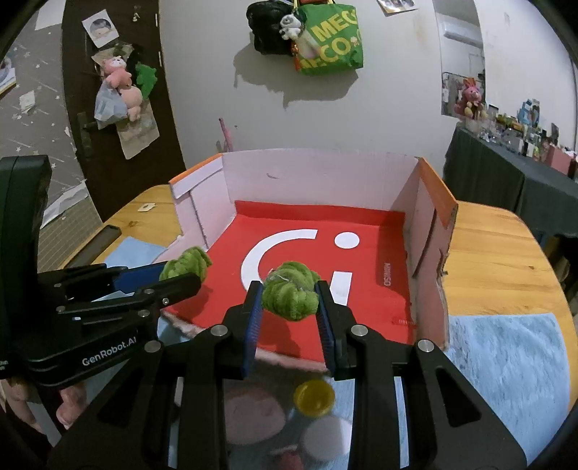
Q1. Give the depth of pixel column 137, row 213 relative to the camera. Report lengths in cm. Just the number.
A1. 45.5

Q2. Give the depth of pixel column 346, row 270 relative to the camera. Report lengths in cm. Just the number.
A2. 24.1

Q3. Give the depth of pixel column 306, row 157 relative to the camera. Report lengths in cm. Just the number.
A3. 28.1

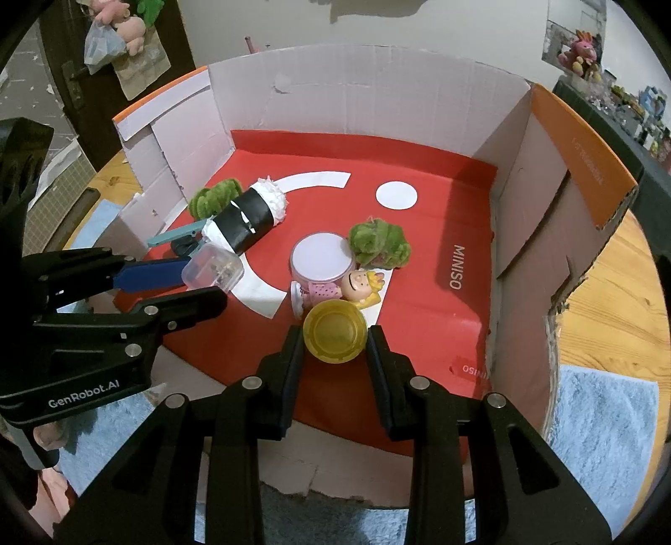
Q4. Give the depth of pixel column 500, row 121 relative to the camera. Report lengths in cm. Just the number.
A4. 13.5

Q5. Give the depth of pixel column 201, row 70 relative to the camera. Report lengths in cm. Just the number.
A5. 16.5

Q6. Give the depth of pixel column 331, row 389 relative to the camera. Report lengths in cm. Just the number.
A6. 11.7

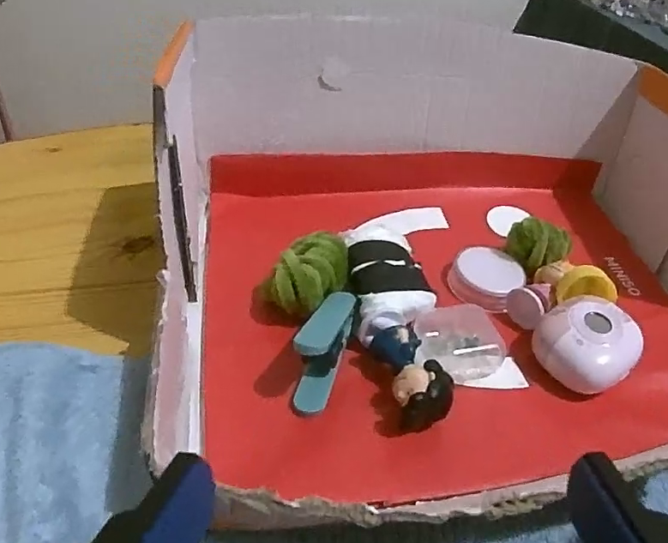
Q7. Give the depth of pixel column 27, row 440 relative to the camera. Report lengths in cm. Just the number.
A7. 17.5

Q8. Give the depth of pixel column 410, row 153 relative to the camera. Report lengths in cm. Just the number.
A8. 31.2

Q9. Give the depth of pixel column 597, row 148 relative to the camera. Report lengths in cm. Just the number.
A9. 31.9

